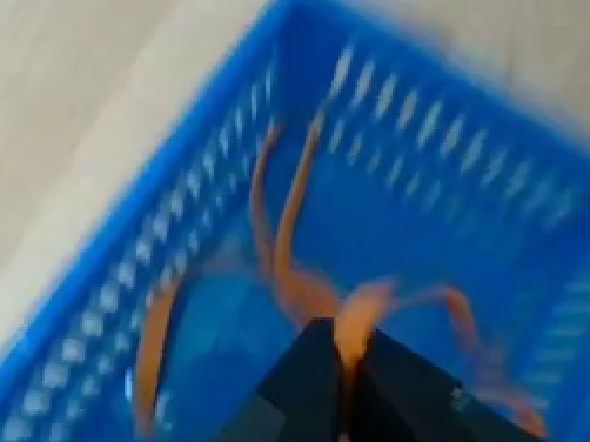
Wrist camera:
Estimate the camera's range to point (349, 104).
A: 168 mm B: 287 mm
A: 168 mm
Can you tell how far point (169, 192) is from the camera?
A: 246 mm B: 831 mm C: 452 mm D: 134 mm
D: 134 mm
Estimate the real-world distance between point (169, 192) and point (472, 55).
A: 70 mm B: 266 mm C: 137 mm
C: 137 mm
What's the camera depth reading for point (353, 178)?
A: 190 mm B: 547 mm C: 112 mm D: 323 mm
A: 190 mm
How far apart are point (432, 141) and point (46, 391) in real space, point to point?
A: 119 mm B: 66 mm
A: 119 mm
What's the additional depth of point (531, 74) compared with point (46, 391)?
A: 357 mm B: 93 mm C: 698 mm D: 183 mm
B: 93 mm
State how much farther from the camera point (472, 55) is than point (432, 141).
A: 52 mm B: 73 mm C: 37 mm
A: 52 mm
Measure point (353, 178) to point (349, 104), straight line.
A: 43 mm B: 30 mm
B: 30 mm
